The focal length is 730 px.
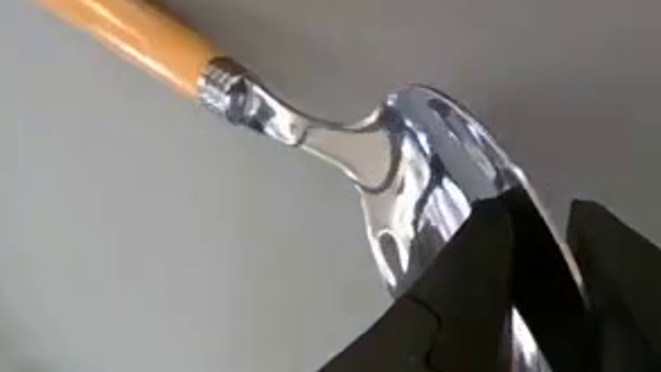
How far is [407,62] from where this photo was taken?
13.3 centimetres

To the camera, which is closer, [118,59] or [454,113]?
[454,113]

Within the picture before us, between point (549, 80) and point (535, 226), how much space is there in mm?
32

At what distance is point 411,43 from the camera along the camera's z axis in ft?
0.43

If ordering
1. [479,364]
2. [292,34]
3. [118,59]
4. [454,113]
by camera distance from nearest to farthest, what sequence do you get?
[479,364] → [454,113] → [292,34] → [118,59]

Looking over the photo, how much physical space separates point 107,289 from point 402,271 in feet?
0.37

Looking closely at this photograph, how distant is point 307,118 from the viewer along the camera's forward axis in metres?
0.14

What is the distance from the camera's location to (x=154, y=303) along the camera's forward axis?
0.643 feet

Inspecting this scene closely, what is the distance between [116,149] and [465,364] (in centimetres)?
14.8

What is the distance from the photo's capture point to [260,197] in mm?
165

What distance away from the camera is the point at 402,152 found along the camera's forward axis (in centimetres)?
11.8

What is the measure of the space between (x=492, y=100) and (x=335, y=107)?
35 mm

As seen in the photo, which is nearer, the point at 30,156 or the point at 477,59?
the point at 477,59

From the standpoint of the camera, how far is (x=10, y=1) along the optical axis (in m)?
0.21

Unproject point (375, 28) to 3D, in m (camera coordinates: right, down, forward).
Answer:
(0.009, -0.030, 0.136)

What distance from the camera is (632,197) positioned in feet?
0.36

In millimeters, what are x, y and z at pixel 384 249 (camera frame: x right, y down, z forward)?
(10, 10, 125)

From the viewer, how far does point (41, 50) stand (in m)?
0.21

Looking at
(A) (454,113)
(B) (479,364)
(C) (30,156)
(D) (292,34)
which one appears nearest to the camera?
(B) (479,364)

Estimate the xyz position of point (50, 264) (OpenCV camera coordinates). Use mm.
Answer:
(-76, 21, 224)

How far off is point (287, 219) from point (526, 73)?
2.54 inches

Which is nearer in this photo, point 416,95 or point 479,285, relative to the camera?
point 479,285

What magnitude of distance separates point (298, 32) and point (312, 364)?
2.77 inches
